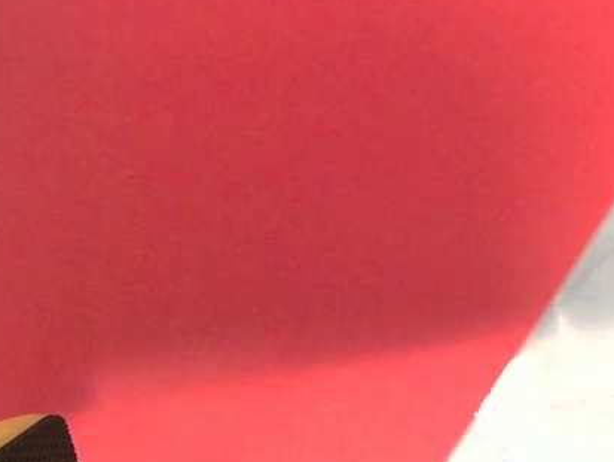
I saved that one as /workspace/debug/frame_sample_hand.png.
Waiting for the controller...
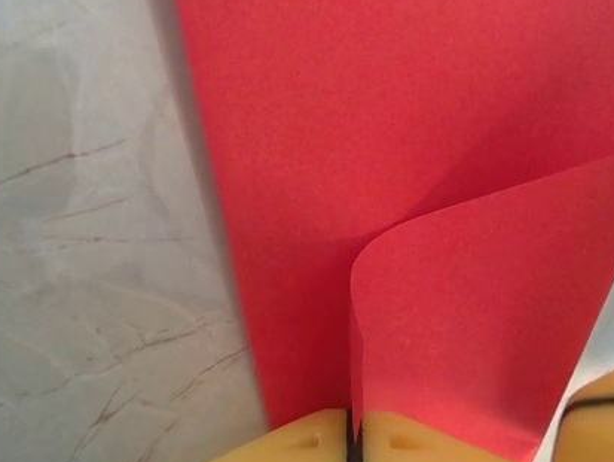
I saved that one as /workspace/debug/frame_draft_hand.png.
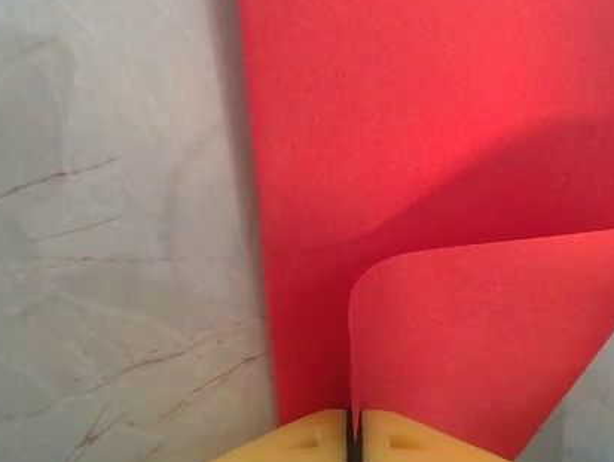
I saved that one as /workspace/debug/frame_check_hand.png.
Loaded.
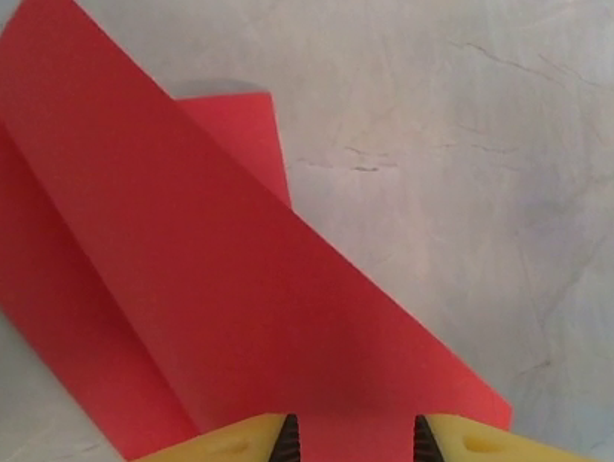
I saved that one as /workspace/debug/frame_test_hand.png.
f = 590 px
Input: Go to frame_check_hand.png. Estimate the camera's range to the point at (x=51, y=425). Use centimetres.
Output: 7.2
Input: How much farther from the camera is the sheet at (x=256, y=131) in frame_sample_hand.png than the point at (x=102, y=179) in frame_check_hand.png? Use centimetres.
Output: 3.2
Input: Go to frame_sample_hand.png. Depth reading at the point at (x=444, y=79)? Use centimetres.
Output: 10.5
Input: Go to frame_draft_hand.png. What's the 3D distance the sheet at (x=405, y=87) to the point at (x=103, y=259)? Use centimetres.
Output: 5.2
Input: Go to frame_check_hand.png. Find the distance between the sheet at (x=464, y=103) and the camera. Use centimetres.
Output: 9.7
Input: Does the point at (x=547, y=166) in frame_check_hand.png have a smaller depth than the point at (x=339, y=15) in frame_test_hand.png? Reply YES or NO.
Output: YES
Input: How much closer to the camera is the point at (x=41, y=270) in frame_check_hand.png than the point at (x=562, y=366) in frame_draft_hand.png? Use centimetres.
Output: 5.3
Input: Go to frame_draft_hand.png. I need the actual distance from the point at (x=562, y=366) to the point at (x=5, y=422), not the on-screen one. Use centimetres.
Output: 10.4
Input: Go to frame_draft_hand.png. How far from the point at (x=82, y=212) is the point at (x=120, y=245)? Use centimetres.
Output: 0.6
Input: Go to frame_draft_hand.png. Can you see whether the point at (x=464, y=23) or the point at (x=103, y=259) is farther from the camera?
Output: point at (x=464, y=23)
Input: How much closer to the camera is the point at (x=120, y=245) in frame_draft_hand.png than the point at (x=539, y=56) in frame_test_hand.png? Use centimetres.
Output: 13.4
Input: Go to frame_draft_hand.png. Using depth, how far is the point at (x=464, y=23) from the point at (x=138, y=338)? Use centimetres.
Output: 7.1
